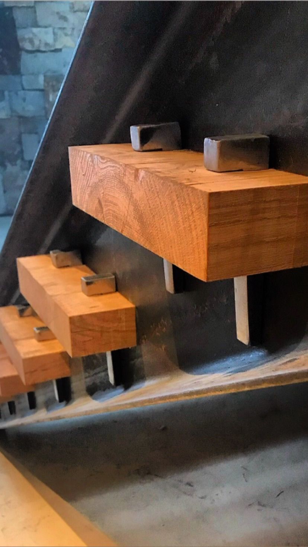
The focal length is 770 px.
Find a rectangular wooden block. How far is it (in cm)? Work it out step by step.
Position in the image: (76, 307)
Opposite edges: (17, 265), (131, 346)
Size in pixels = √((131 − 17)² + (346 − 265)²) = 140 px
Physical size ≈ 29.0 cm
Depth = focal length × physical size ÷ size in pixels = 770 × 29.0 ÷ 140 = 159.5 cm
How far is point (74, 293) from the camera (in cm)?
165.6
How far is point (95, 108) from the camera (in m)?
1.385
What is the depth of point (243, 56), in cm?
112.1
